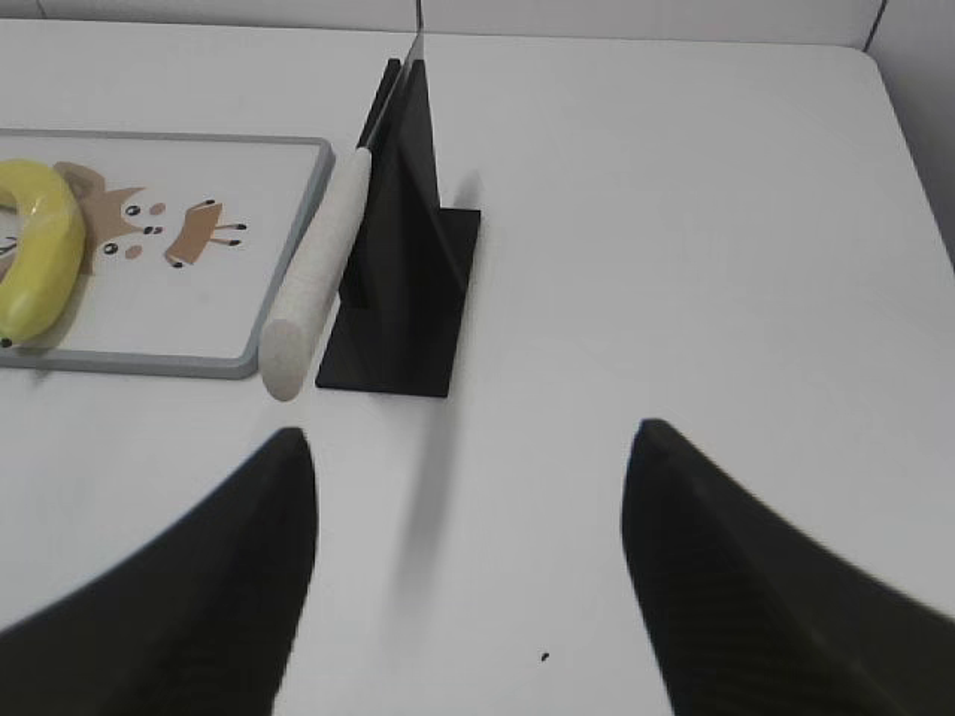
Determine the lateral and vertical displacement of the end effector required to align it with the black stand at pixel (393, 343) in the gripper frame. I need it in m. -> left 0.040 metres and down 0.102 metres
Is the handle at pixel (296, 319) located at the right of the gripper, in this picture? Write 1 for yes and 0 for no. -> 0
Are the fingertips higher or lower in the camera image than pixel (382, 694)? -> higher
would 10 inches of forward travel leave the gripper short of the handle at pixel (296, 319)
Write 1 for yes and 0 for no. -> 0
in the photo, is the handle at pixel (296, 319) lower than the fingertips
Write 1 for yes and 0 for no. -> 0
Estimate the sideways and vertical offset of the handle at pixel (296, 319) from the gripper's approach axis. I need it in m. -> left 0.061 metres and down 0.032 metres
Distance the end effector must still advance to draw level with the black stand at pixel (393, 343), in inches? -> approx. 10.6 inches
